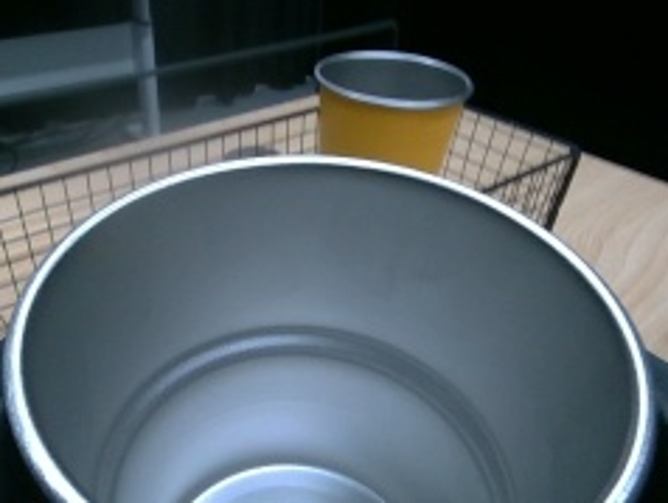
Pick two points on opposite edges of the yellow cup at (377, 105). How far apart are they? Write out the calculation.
Actual size ≈ 7.1 cm
Edge pixels: (322, 95), (457, 120)
Size in pixels = √((457 − 322)² + (120 − 95)²) = 137 px
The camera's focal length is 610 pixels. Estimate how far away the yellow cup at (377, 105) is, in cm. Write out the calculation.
Distance = focal length × actual size / size in pixels = 610 × 7.1 / 137 = 31.6 cm
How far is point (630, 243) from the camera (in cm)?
43.0
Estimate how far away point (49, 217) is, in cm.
43.1
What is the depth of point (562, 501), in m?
0.075
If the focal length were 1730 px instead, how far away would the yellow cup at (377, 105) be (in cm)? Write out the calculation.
Distance = focal length × actual size / size in pixels = 1730 × 7.1 / 137 = 89.7 cm
